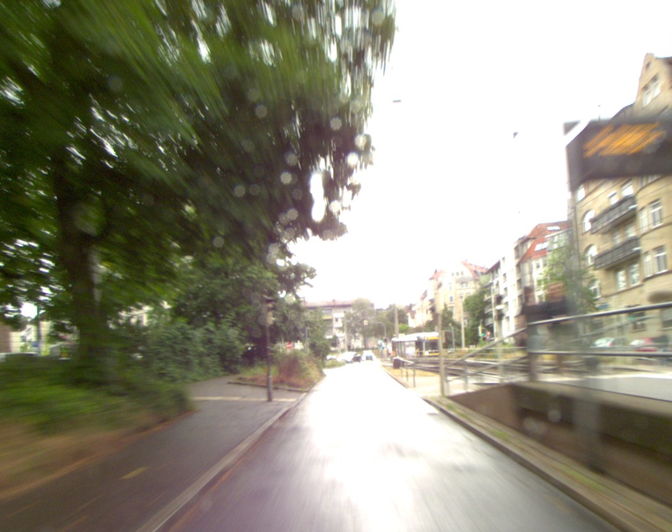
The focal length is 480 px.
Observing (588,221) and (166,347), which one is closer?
(166,347)

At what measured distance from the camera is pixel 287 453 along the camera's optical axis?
7478mm

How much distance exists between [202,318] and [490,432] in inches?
1031

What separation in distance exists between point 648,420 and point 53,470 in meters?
6.82

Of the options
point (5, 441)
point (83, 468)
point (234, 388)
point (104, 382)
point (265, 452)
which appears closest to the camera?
point (5, 441)

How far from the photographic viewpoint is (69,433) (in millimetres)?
7193

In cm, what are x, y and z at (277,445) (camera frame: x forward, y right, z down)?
(834, -107, 324)

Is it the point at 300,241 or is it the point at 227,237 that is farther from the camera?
the point at 300,241

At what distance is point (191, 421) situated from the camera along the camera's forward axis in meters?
10.7

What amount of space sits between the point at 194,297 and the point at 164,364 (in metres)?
10.2

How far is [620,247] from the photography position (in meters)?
39.7

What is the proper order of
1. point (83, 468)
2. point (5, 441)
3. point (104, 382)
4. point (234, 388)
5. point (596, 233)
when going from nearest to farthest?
1. point (5, 441)
2. point (83, 468)
3. point (104, 382)
4. point (234, 388)
5. point (596, 233)

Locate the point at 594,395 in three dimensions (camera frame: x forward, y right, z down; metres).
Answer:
(5.47, 3.05, 1.53)

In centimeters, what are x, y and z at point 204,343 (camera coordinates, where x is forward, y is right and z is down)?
(2274, -628, 374)

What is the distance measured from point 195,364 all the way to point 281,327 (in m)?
7.49

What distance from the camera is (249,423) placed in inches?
405

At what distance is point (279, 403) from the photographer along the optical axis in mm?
14863

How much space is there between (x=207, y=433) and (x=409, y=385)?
10.5m

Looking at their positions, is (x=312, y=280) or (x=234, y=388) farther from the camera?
(x=312, y=280)

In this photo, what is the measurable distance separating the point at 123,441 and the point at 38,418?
139 centimetres

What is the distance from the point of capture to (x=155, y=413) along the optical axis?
9.72 metres

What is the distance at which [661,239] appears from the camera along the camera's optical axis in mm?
34543

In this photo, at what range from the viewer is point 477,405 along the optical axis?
31.9ft
